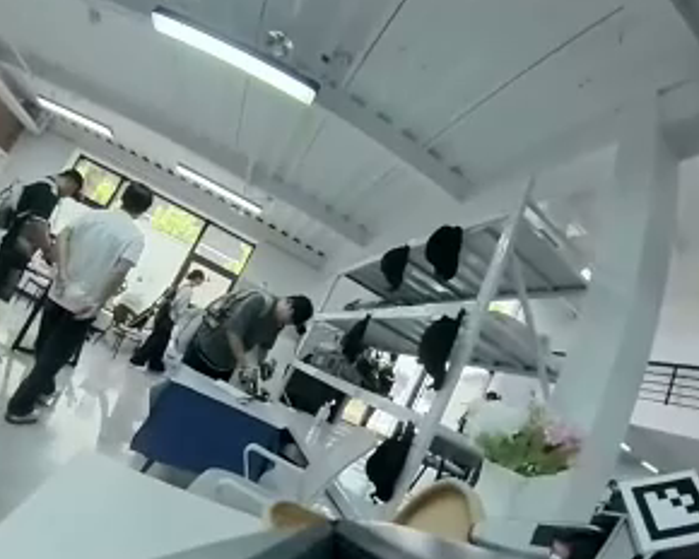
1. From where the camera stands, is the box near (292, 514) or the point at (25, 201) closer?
box near (292, 514)
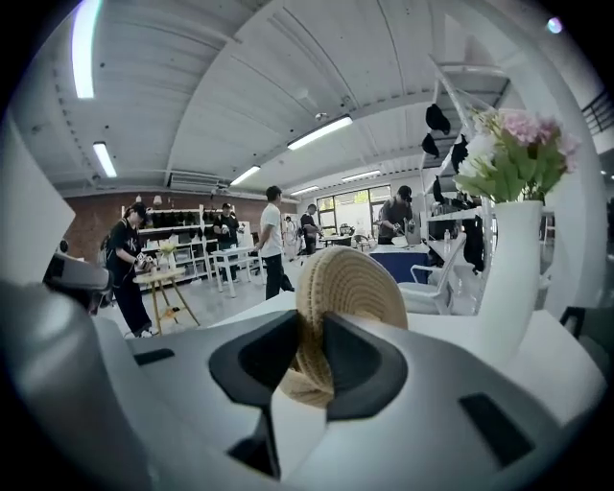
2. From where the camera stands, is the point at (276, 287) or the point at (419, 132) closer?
point at (276, 287)
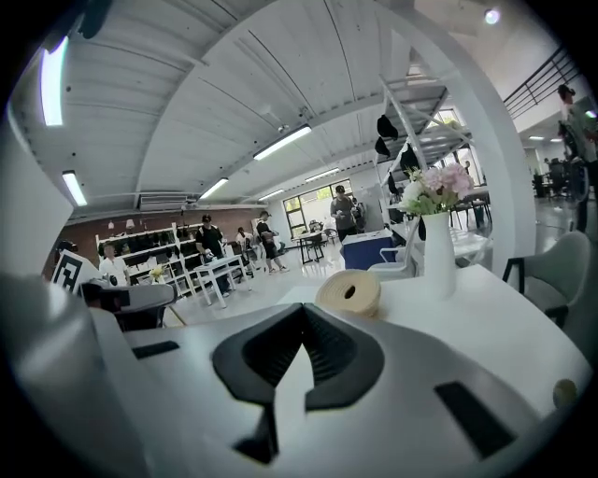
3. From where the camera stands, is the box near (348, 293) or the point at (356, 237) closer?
box near (348, 293)
